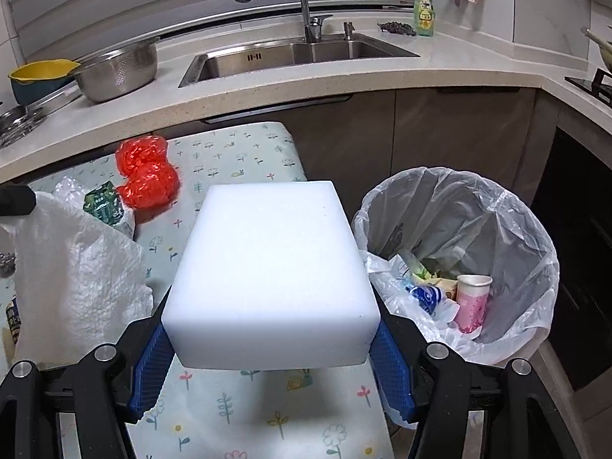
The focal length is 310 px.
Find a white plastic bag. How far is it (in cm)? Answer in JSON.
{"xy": [80, 278], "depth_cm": 18.4}
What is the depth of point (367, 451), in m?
0.150
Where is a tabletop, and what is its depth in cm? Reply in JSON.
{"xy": [270, 442], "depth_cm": 16.6}
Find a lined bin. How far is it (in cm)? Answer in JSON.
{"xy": [460, 226], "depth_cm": 38.7}
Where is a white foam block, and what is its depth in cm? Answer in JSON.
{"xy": [270, 271], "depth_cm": 10.5}
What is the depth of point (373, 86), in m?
0.547
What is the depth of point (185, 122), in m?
0.553
